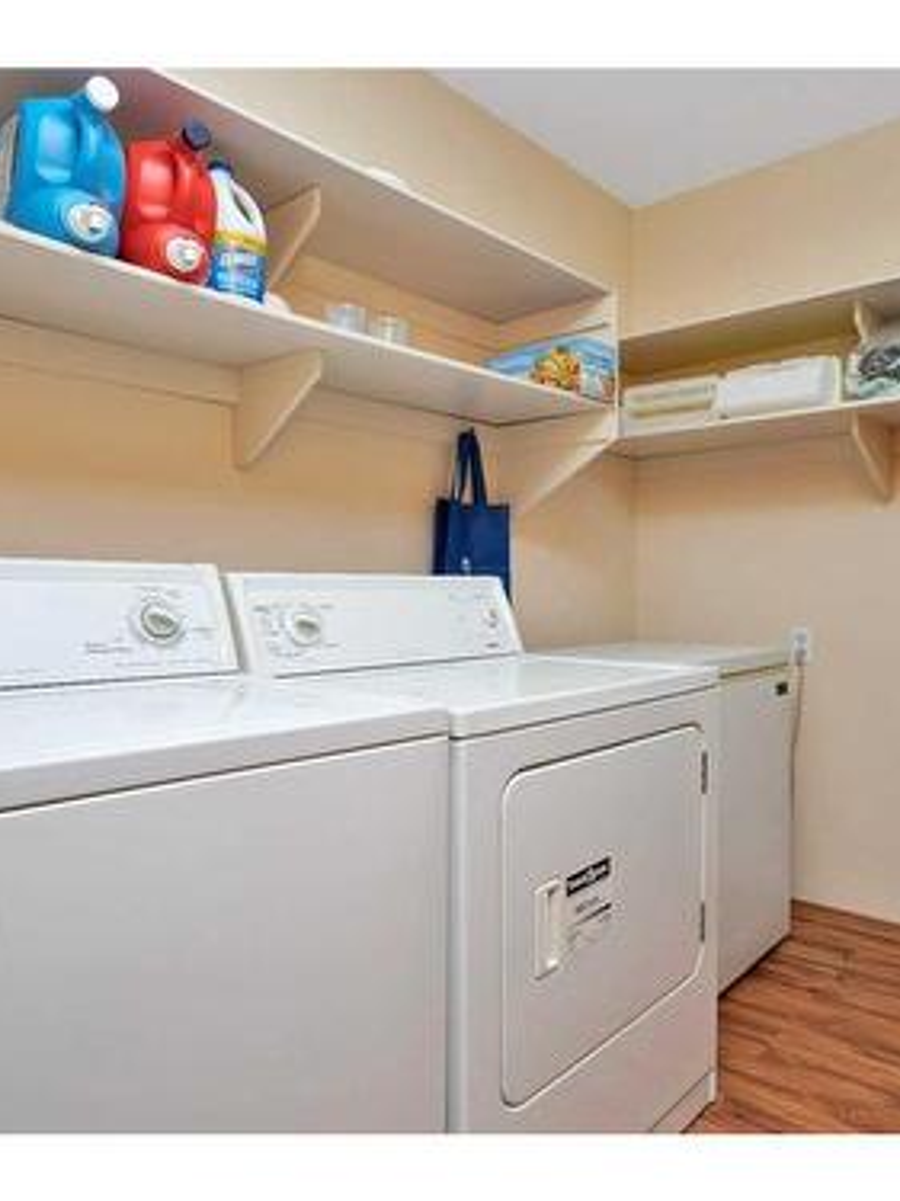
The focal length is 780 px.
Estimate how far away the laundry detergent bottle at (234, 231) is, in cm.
144.8
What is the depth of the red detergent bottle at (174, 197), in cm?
133.1
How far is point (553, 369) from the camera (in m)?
2.269
